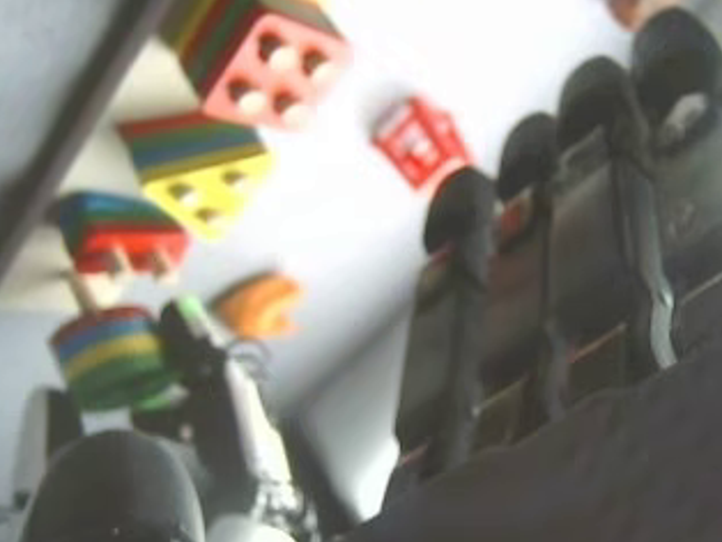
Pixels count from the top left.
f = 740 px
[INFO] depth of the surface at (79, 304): 33.7 centimetres
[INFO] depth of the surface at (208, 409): 29.6 centimetres
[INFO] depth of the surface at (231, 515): 26.5 centimetres
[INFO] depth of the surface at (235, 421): 28.8 centimetres
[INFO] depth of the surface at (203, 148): 27.9 centimetres
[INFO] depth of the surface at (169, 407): 31.0 centimetres
